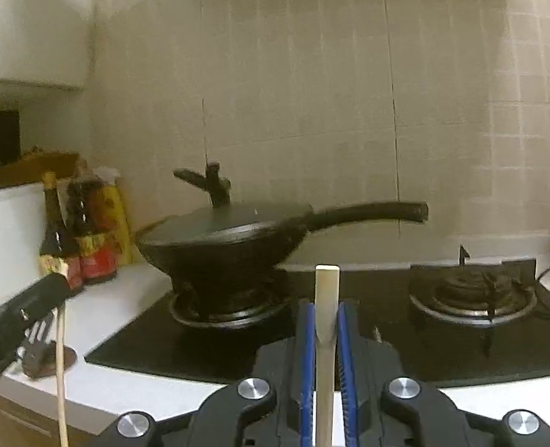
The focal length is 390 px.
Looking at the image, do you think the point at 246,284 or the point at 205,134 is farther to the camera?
the point at 205,134

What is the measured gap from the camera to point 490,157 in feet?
2.505

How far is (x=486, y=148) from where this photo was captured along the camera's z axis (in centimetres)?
76.3

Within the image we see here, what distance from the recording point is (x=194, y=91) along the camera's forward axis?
0.910 meters

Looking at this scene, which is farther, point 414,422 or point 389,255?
point 389,255

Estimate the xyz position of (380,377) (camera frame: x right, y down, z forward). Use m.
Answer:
(0.025, 0.038, 0.087)

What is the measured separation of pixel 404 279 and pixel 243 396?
68.4cm

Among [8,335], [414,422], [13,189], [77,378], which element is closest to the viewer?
[414,422]

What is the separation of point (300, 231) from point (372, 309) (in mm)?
173

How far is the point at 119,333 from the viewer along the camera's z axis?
1.913ft

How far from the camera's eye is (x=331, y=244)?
35.25 inches

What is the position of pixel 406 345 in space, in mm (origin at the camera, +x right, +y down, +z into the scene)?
(170, 162, 471)

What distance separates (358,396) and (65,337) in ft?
2.130

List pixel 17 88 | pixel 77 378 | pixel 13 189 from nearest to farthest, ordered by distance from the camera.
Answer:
pixel 77 378, pixel 13 189, pixel 17 88

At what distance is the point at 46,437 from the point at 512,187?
1.053 m

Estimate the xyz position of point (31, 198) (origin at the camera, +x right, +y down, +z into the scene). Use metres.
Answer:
(-0.582, -0.057, 0.784)

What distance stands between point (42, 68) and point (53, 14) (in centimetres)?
15.7

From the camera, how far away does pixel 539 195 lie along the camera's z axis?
74.6cm

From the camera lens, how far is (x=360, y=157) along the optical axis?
2.762 feet

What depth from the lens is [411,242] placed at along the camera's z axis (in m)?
0.849

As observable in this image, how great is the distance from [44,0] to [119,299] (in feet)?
2.542

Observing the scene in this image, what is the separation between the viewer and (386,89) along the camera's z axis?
2.612 ft

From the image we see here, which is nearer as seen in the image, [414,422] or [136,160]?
[414,422]
